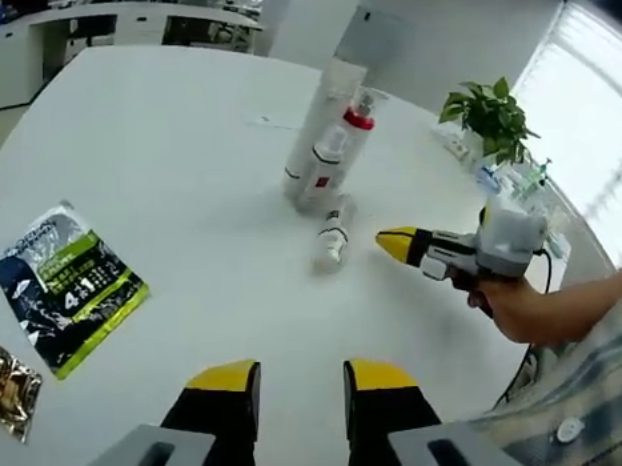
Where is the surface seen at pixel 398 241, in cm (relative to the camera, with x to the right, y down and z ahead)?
(10.3, 1.0, 31.8)

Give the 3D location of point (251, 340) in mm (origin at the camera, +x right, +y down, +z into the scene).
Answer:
(-49, 89, 219)

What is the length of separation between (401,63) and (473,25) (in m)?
0.949

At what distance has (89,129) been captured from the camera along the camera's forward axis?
30.6 cm

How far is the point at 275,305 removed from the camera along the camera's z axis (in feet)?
0.824

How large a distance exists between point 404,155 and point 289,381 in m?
0.619

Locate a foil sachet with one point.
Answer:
(8, 390)

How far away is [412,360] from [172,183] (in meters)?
0.337

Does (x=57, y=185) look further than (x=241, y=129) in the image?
No

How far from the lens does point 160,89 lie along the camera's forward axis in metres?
0.458

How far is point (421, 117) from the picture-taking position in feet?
3.921

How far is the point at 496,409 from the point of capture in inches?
9.67

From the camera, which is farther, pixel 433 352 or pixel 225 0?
pixel 225 0

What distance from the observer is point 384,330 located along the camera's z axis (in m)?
0.278

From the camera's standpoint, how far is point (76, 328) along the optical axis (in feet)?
0.505

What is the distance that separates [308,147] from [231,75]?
500 mm

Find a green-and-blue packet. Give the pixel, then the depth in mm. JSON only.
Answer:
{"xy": [65, 285], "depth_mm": 169}

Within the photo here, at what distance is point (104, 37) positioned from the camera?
182.9 cm
